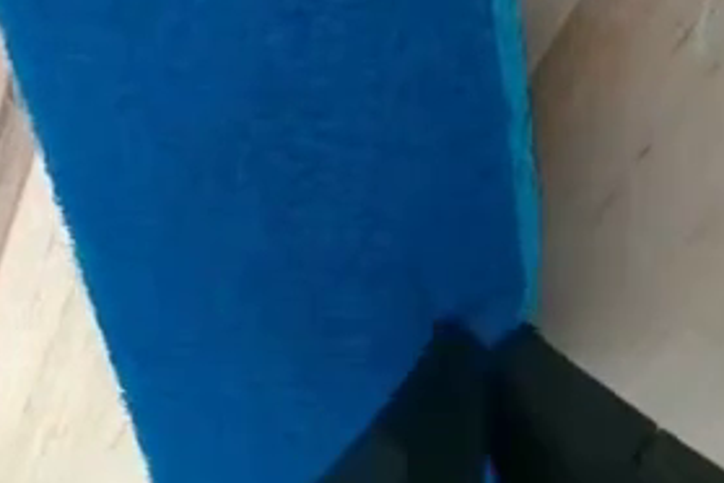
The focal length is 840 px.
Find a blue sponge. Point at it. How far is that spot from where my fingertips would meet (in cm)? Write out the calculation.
Where the fingertips would meet: at (492, 370), depth: about 11.0 cm
Blue sponge: at (255, 138), depth: about 10.0 cm
Ahead = object depth - fingertip depth = 10.0 - 11.0 = -1.0 cm
Right of the fingertips: about -2.9 cm
Down from the fingertips: about -2.9 cm
Distance = sqrt(ahead^2 + right^2 + down^2) = sqrt((-1.0)^2 + (-2.9)^2 + (-2.9)^2) = 4.2 cm
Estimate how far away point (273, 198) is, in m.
0.102
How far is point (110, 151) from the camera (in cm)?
10.4
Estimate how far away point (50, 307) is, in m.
0.144
